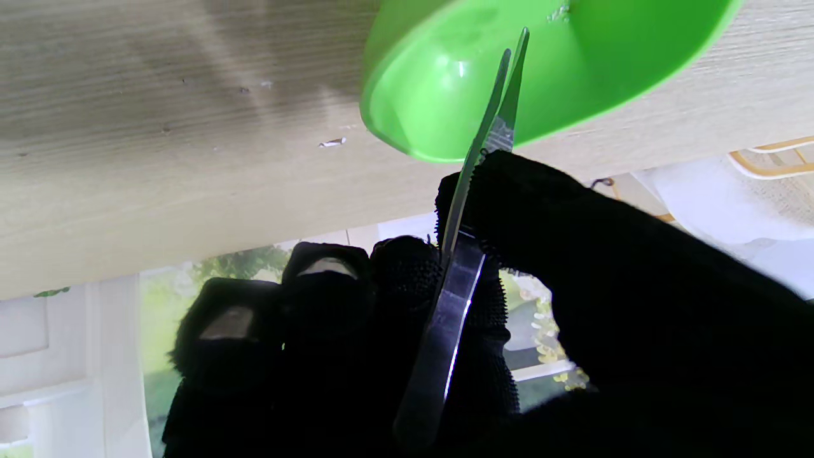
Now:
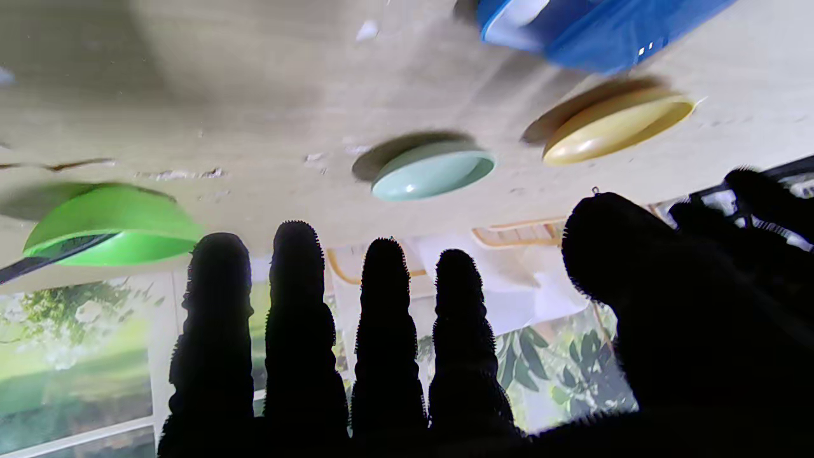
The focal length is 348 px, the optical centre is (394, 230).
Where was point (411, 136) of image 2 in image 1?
out of view
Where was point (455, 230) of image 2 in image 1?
[715, 152]
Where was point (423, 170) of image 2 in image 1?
out of view
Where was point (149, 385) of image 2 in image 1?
hidden
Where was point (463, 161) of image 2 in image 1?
out of view
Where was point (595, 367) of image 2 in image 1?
out of view
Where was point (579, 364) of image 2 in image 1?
out of view
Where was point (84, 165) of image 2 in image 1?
out of view
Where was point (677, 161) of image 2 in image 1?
out of view
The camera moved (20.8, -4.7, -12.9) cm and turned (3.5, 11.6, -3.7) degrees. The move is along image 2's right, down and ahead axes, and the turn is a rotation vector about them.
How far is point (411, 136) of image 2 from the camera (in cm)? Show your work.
In image 1: out of view, so can't triangulate
Estimated depth ≈ 23.9 cm
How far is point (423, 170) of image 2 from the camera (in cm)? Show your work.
In image 1: out of view, so can't triangulate
Estimated depth ≈ 29.2 cm
